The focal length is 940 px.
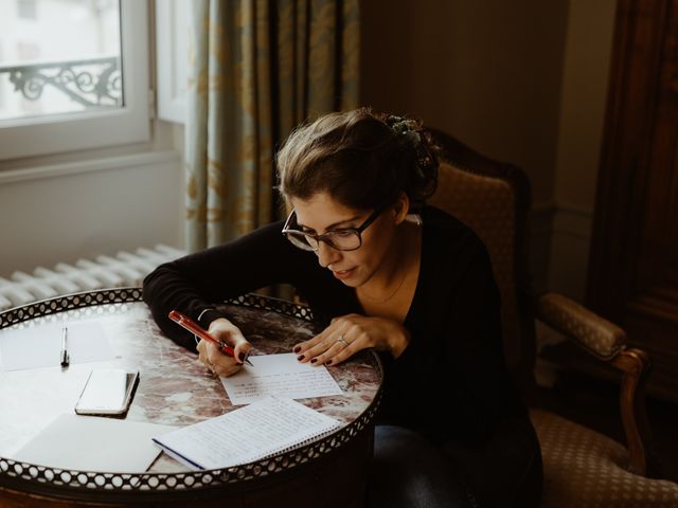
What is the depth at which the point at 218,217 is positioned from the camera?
2373mm

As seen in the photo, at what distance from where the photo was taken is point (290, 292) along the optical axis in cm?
256

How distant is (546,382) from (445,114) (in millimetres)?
1036

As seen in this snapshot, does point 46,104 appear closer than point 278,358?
No

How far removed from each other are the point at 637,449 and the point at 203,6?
56.8 inches

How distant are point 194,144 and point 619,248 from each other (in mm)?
1420

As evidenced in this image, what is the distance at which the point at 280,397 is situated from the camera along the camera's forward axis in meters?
1.55

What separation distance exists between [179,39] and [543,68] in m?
1.50

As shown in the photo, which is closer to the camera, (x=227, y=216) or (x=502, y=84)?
(x=227, y=216)

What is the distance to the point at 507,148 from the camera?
11.4 feet

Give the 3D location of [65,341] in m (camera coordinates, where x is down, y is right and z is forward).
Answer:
(0.16, -0.50, 1.72)

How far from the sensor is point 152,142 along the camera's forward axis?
2.64 metres

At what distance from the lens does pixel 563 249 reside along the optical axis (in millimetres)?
3645

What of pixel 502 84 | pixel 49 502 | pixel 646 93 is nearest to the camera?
pixel 49 502

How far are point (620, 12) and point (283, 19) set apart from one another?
108 cm

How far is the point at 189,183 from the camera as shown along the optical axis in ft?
7.83

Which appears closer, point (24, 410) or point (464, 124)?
point (24, 410)

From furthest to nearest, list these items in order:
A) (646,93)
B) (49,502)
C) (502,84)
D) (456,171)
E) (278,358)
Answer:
(502,84)
(646,93)
(456,171)
(278,358)
(49,502)

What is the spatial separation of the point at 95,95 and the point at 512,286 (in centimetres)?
123

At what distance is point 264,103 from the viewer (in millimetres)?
2352

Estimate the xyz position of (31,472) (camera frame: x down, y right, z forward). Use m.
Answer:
(0.30, -0.42, 1.27)

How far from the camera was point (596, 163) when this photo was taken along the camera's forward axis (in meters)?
3.48

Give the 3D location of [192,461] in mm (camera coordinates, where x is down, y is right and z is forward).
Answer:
(294, -207, 1324)
